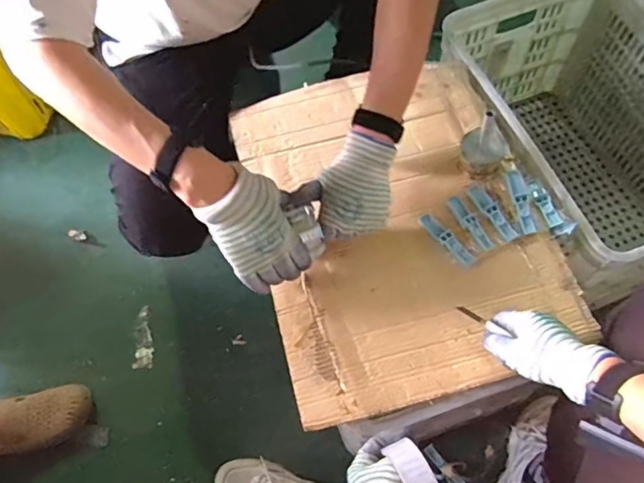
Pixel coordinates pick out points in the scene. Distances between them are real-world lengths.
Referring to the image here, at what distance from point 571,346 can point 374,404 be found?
0.752 ft

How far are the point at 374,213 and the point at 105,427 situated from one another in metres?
0.617

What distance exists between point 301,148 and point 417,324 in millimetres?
326

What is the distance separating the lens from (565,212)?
27.57 inches

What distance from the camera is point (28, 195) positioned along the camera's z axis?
112.9 centimetres

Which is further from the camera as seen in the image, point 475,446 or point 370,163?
point 475,446

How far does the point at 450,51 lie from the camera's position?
91.7 cm

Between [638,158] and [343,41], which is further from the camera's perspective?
[638,158]

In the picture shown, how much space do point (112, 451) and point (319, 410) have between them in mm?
468

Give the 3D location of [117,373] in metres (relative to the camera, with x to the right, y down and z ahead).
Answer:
(-0.376, 0.246, 0.902)

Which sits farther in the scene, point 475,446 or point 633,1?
point 633,1

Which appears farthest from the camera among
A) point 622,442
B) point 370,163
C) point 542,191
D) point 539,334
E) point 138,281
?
point 138,281

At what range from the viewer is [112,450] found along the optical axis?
2.741 ft

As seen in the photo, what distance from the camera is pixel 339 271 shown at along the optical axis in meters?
0.667

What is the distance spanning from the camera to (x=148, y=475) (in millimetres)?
823

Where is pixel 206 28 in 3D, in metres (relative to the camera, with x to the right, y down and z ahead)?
(-0.177, -0.322, 0.819)

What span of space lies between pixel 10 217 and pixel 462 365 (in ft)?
3.331

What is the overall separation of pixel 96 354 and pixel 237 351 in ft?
0.857

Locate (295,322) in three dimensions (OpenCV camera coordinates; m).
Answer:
(-0.034, 0.108, 0.644)

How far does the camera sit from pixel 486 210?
2.283ft

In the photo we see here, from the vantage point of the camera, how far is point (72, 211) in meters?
1.090

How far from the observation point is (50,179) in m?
1.130

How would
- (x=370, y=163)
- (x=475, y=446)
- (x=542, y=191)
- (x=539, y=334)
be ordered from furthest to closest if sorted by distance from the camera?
1. (x=475, y=446)
2. (x=542, y=191)
3. (x=370, y=163)
4. (x=539, y=334)
